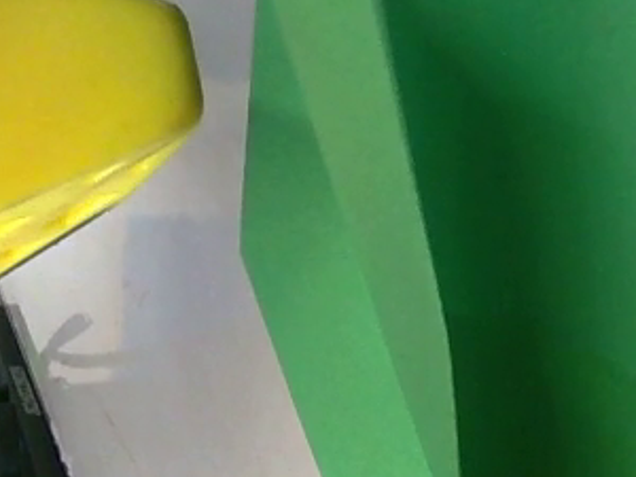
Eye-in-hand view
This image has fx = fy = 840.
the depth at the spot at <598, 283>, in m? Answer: 0.08
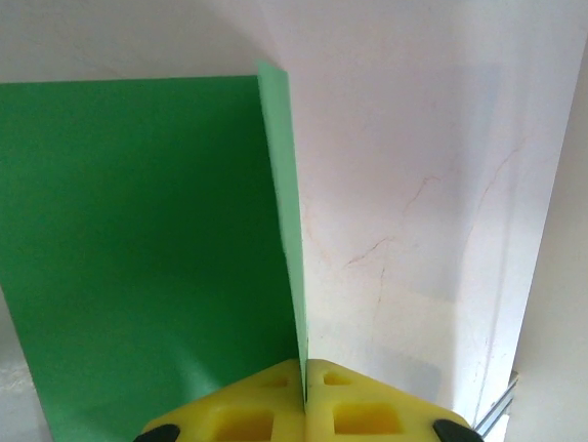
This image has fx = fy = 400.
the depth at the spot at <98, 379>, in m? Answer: 0.11
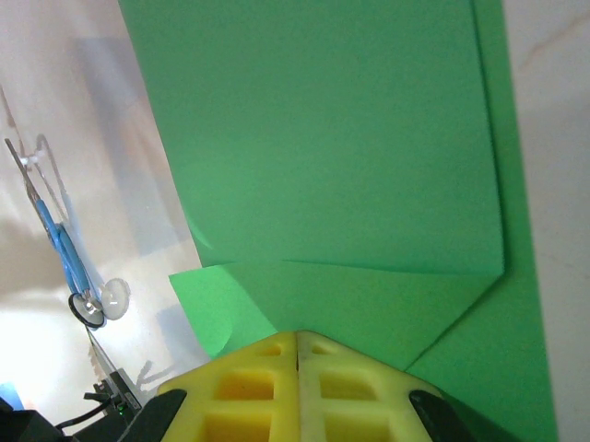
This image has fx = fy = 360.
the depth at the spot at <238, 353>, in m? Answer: 0.08
